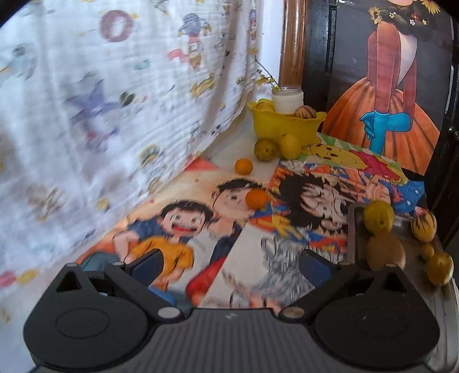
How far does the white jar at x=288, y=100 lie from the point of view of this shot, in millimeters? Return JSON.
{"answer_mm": 455}
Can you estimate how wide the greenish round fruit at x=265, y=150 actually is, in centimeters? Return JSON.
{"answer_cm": 5.2}
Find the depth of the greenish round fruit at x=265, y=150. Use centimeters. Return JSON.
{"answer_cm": 43.0}
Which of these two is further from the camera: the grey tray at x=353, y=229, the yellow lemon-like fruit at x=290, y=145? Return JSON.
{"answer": "yellow lemon-like fruit"}
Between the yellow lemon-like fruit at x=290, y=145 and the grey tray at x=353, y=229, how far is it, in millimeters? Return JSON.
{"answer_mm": 244}
